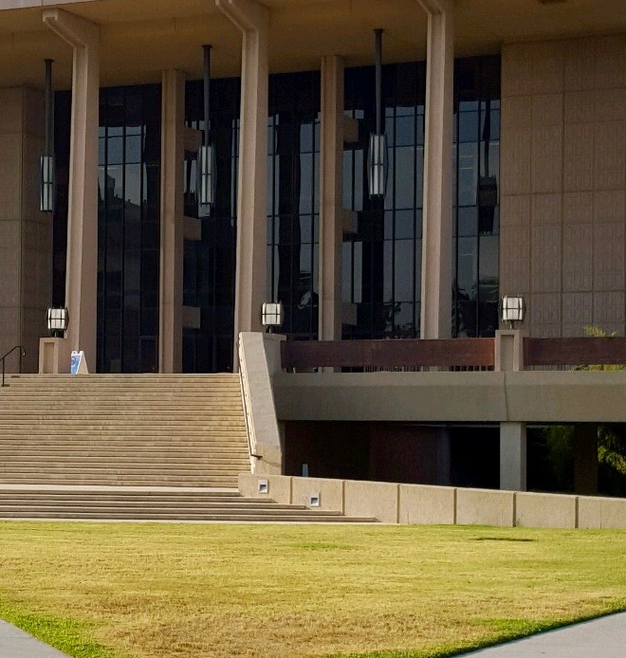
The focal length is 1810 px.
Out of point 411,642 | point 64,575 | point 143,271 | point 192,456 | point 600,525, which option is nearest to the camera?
point 411,642

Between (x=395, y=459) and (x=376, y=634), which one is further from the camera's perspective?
(x=395, y=459)

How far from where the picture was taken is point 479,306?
184ft

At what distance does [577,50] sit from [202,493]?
25348mm

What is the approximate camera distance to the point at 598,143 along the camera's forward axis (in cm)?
5396

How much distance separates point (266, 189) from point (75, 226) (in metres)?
8.15

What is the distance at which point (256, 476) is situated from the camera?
35.0 m

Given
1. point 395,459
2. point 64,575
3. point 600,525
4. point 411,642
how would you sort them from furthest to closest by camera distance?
point 395,459, point 600,525, point 64,575, point 411,642

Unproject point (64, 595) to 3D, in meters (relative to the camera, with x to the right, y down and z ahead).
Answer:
(-2.26, 2.43, 16.55)

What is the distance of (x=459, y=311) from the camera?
56.4 metres

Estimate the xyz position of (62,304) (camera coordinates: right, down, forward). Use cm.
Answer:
(-873, -84, 6273)

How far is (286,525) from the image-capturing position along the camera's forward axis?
30359 millimetres

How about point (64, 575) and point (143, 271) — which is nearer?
point (64, 575)

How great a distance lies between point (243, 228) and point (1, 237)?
13.9m

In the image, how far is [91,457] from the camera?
1567 inches

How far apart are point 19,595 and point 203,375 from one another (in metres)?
28.1

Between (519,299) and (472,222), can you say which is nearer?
(519,299)

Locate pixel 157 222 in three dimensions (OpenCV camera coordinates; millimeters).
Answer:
(-5214, -3589, 60645)

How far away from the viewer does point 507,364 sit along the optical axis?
42384 millimetres

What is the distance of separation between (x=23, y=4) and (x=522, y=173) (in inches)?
621

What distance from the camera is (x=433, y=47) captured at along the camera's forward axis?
4814 cm

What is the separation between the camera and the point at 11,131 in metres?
61.3

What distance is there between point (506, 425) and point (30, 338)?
75.3ft
